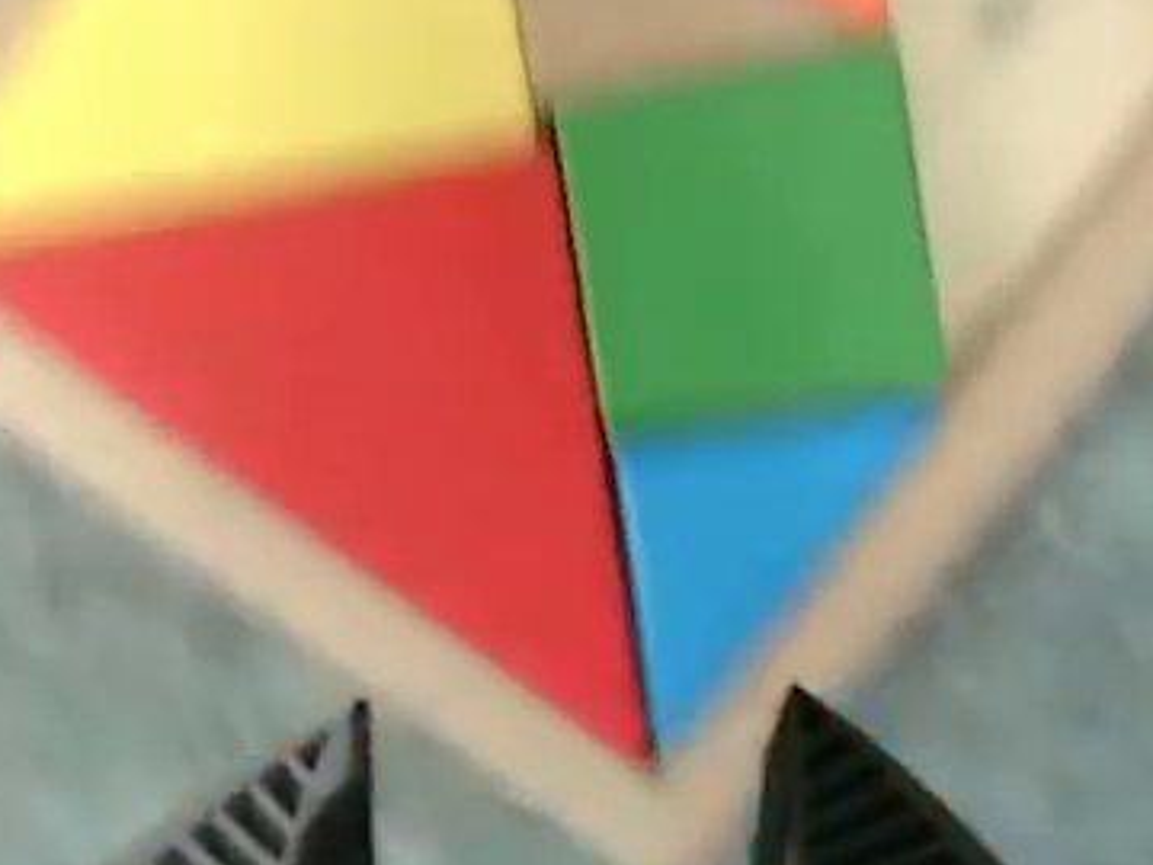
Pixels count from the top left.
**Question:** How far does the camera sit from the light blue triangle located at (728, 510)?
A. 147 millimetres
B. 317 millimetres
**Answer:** A

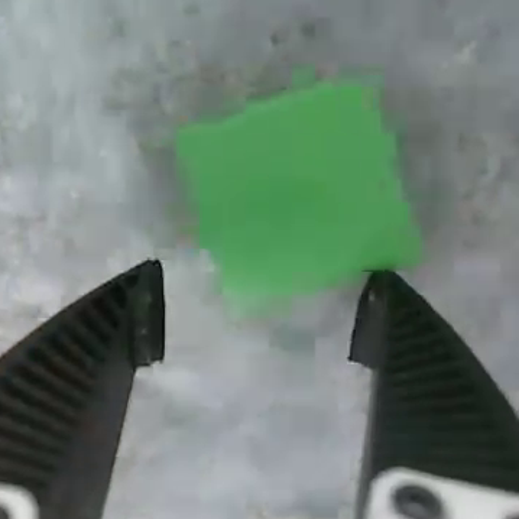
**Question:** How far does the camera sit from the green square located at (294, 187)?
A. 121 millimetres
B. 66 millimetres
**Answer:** A

